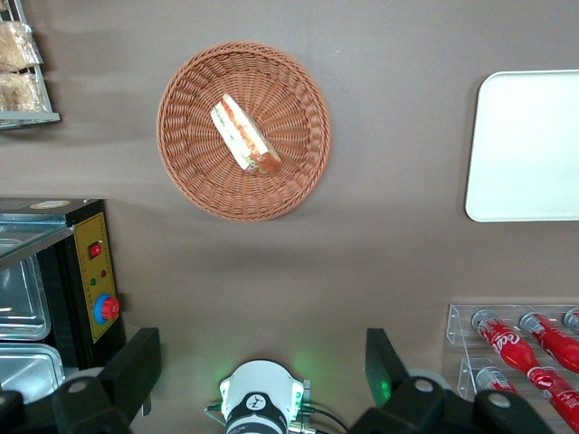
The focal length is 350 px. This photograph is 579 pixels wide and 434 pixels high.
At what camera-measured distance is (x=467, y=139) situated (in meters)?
0.629

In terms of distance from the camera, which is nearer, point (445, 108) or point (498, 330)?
point (445, 108)

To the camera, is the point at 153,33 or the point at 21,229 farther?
the point at 153,33

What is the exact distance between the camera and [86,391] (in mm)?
103

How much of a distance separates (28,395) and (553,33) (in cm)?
114.5

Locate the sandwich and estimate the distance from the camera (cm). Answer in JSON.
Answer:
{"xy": [245, 136], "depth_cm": 53.6}

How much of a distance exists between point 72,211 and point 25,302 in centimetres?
20.5

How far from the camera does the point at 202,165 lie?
0.643 m

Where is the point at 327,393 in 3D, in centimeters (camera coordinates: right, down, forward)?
(8.0, 39.3, 79.7)

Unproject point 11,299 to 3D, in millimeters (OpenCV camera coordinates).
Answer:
(-508, 142, 632)

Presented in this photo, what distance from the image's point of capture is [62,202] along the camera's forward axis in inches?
24.90

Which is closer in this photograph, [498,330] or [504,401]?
[504,401]

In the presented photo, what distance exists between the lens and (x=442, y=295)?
2.360 feet

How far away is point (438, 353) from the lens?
75.9cm

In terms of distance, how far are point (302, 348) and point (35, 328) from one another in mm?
513

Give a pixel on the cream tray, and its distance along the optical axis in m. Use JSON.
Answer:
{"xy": [530, 145], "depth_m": 0.626}

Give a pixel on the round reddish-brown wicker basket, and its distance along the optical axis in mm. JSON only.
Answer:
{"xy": [194, 172], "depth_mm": 640}

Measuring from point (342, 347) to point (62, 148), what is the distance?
0.686 metres

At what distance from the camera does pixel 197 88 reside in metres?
0.596

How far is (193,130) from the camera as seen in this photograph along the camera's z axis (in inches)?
24.60
